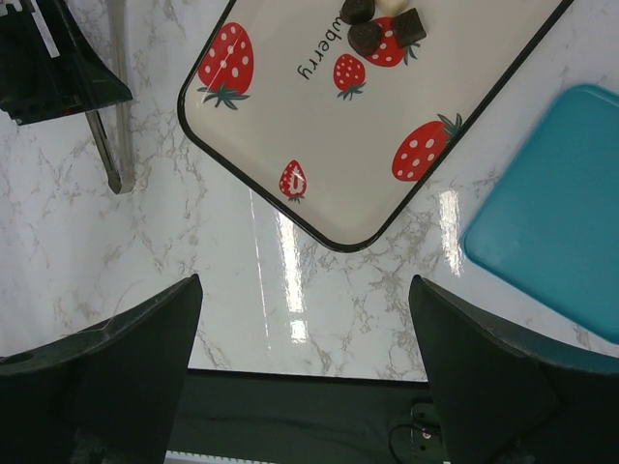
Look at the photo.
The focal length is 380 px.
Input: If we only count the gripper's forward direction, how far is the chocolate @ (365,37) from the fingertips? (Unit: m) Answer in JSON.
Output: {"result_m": 0.289}
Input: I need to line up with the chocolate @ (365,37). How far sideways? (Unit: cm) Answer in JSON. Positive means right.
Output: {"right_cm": 5.8}
